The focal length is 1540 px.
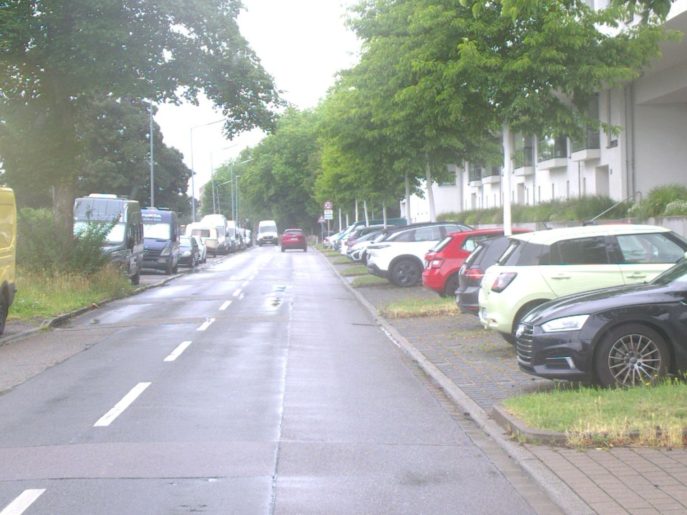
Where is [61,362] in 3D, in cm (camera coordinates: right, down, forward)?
(-354, 131, 1936)

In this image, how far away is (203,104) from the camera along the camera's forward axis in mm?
39935

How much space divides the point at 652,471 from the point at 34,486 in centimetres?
389

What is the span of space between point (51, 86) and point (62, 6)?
77.6 inches

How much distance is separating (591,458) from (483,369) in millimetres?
7291

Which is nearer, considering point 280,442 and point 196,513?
point 196,513

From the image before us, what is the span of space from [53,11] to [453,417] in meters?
26.7

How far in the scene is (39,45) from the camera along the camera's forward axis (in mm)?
35179

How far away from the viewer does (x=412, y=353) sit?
2075 cm

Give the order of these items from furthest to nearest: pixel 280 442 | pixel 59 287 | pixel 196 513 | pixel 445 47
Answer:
pixel 59 287 → pixel 445 47 → pixel 280 442 → pixel 196 513

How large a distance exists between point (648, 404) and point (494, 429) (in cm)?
123

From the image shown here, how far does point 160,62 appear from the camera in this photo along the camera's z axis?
36.2 m

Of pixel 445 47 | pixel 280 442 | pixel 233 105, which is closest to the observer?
pixel 280 442

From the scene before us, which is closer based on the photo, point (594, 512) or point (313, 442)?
point (594, 512)

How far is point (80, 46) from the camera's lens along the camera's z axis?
3583 cm

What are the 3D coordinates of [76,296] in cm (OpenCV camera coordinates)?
(-600, 88, 3460)

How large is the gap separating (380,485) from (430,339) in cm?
1359

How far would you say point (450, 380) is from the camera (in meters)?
16.8

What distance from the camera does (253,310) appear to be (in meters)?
31.2

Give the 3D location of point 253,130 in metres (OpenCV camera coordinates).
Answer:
(-2.40, -3.38, 41.35)

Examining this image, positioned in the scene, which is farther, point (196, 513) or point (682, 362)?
point (682, 362)

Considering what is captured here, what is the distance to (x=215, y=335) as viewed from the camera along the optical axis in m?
23.7

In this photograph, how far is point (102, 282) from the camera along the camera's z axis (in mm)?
37950
